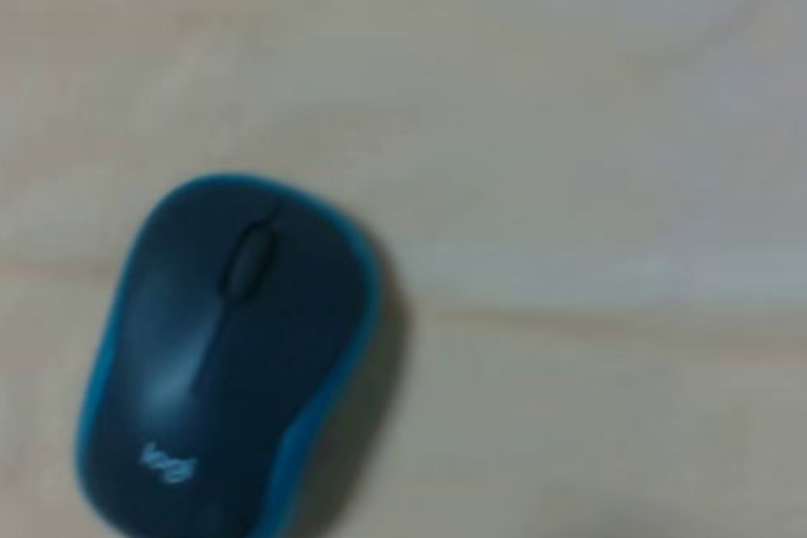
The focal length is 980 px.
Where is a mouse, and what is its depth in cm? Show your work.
Pixel: (240, 326)
Opposite edges: (108, 318), (329, 414)
Span in pixels = √((329 - 108)² + (414 - 318)²) = 241 px
Physical span ≈ 5.7 cm
Depth = focal length · physical span / span in pixels = 980 · 5.7 / 241 = 23.2 cm
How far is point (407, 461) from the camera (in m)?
0.256
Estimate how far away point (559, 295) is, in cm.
24.7
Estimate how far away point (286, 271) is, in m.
0.228
